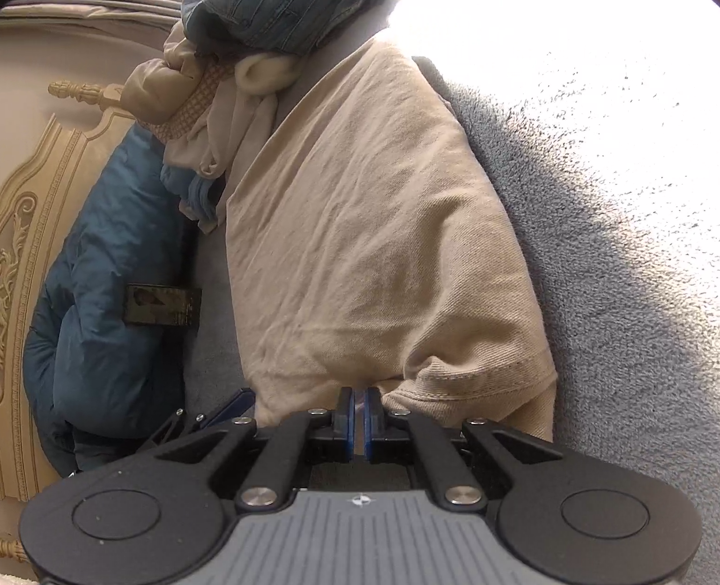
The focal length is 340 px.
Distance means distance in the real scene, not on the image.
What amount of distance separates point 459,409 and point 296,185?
0.617 ft

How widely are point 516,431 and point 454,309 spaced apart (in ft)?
0.169

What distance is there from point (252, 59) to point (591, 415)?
0.504 meters

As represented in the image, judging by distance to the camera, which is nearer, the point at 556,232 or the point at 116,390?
the point at 556,232

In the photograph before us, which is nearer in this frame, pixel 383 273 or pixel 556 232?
pixel 556 232

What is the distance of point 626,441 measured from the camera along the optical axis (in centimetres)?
8.8

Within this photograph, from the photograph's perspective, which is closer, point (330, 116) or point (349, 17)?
point (330, 116)

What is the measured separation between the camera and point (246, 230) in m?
0.287

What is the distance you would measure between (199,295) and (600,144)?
2.085 feet

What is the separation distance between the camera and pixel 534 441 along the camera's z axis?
0.073 meters

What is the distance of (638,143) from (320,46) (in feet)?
1.295

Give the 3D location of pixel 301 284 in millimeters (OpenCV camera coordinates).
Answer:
(-35, -5, 210)

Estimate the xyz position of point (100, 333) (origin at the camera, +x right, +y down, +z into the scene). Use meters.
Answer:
(-0.494, 0.069, 0.528)

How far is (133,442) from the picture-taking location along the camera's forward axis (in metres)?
0.565

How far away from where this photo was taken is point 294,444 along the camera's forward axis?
7.8 centimetres

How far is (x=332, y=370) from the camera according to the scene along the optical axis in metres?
0.173

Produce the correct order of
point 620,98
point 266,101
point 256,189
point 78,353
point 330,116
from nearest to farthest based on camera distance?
point 620,98
point 330,116
point 256,189
point 266,101
point 78,353

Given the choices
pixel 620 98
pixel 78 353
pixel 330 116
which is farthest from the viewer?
pixel 78 353

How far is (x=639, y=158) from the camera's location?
0.311 ft

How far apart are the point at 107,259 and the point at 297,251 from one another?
0.589 m

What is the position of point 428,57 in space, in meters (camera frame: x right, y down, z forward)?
(0.045, -0.159, 0.194)

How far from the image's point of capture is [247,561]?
36 millimetres

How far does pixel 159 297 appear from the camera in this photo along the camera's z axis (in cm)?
58.0
